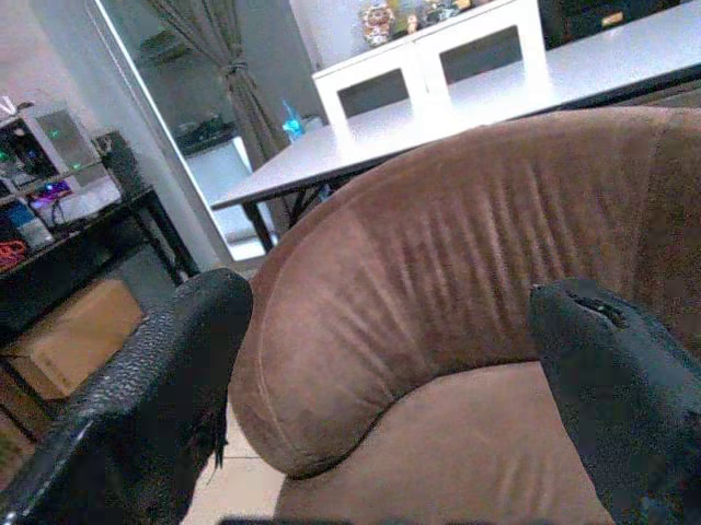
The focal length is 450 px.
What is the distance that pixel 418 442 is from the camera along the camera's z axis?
66.9cm

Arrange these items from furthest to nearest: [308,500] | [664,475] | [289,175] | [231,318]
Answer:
[289,175] → [308,500] → [231,318] → [664,475]

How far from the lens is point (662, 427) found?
0.197 ft

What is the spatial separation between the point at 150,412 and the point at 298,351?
62.7cm

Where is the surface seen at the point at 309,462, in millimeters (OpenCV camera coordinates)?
(-69, 307, 683)

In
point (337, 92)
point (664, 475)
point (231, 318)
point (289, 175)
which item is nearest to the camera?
point (664, 475)

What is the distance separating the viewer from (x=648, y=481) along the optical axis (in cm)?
6.4

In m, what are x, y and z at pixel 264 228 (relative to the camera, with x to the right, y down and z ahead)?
(-0.224, -0.085, 1.118)

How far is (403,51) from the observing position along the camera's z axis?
54.64 inches

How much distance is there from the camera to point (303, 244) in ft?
2.462

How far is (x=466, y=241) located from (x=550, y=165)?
168 millimetres

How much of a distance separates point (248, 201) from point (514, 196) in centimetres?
60.8

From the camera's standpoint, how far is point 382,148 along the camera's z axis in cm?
94.9

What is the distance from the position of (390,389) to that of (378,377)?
38 mm

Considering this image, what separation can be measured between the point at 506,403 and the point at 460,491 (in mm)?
168

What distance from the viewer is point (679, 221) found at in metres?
0.565

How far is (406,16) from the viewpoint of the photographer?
1.631m

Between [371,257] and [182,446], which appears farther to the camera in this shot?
[371,257]

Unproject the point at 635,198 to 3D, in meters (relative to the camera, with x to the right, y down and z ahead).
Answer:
(0.383, -0.086, 0.604)

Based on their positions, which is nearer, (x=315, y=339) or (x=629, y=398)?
(x=629, y=398)

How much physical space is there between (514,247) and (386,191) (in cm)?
22.9

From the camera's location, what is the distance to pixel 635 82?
0.728 meters

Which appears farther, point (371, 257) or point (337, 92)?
point (337, 92)
